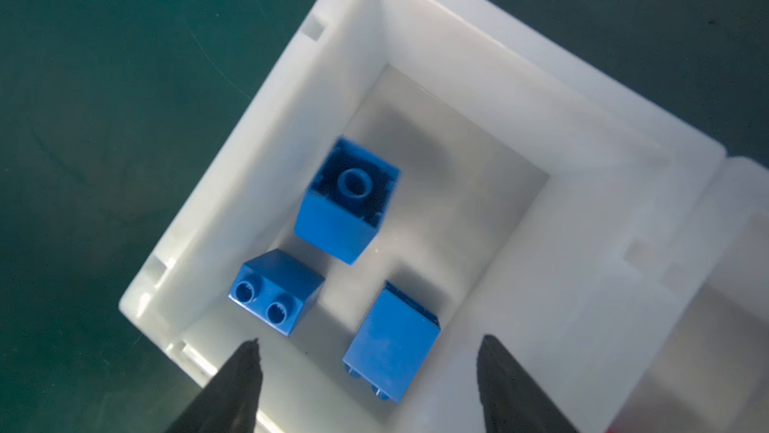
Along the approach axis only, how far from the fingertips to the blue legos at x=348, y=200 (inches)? Roughly 2.4 in.
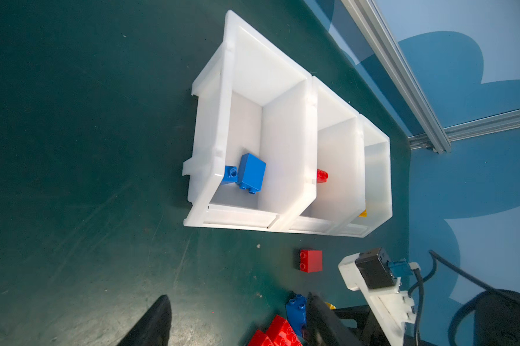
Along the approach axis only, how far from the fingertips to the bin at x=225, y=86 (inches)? Roughly 4.6 in.
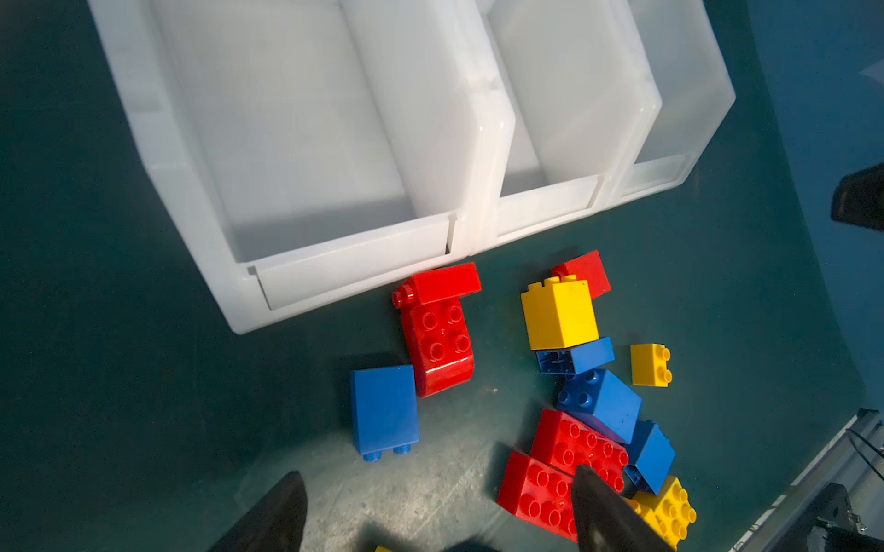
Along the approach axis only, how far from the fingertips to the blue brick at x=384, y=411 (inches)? Roughly 2.1 in.
